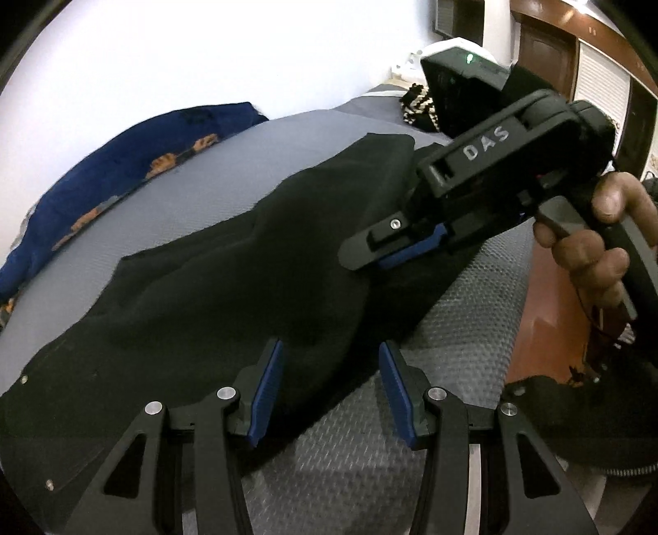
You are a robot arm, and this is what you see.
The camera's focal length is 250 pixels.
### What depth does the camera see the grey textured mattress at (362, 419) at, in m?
0.137 m

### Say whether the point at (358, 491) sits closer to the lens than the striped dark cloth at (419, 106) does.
Yep

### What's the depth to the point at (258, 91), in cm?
49.7 cm

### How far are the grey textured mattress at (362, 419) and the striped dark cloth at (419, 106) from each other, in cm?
80.3 cm

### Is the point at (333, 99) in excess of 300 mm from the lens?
Yep

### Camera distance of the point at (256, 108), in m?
0.526 m

